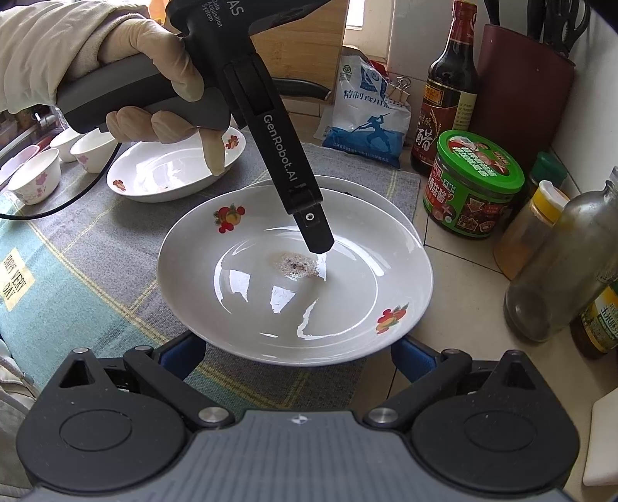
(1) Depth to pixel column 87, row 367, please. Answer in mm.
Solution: Maybe 66 mm.
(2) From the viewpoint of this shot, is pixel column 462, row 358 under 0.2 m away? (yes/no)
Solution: Yes.
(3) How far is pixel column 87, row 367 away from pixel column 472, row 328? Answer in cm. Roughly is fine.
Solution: Around 25 cm, point to point.
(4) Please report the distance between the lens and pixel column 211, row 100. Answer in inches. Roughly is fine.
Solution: Maybe 6 in.
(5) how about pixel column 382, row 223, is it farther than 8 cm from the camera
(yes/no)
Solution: Yes.
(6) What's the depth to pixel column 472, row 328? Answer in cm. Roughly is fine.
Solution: Around 20 cm.
